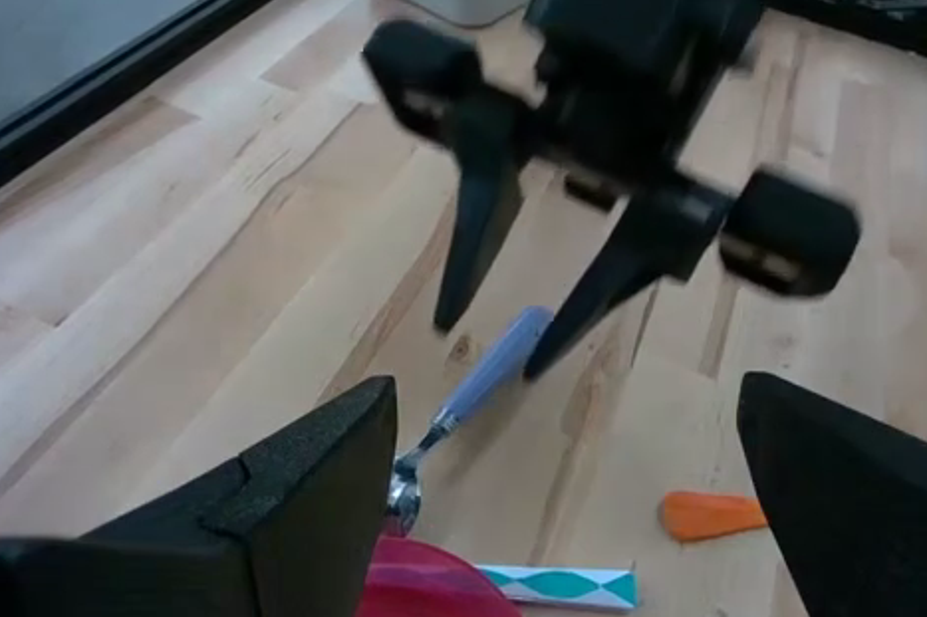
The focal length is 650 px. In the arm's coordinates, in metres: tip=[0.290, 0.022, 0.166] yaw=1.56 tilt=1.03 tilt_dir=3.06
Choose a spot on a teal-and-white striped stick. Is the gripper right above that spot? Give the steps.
Teal-and-white striped stick: at (554, 582)
Where the gripper would land: (488, 612)
Gap right in the image ≈ 0.027 m
Gap up in the image ≈ 0.014 m
Image right, in the arm's axes = (cos(yaw), sin(yaw)) = (cos(1.56), sin(1.56)) = (0.011, 1.000)
Image up, in the arm's axes = (-sin(yaw), cos(yaw)) = (-1.000, 0.011)
Move = gap right × image right + gap up × image up = 0.027 × (0.011, 1.000) + 0.014 × (-1.000, 0.011) = (-0.014, 0.027) m
Goal = tip + move = (0.290, 0.022) + (-0.014, 0.027) = (0.276, 0.049) m
Distance to move = √((-0.014)² + 0.027²) = 0.030 m
Lined up (within 0.02 m)? 0.030 ≥ 0.02, so no
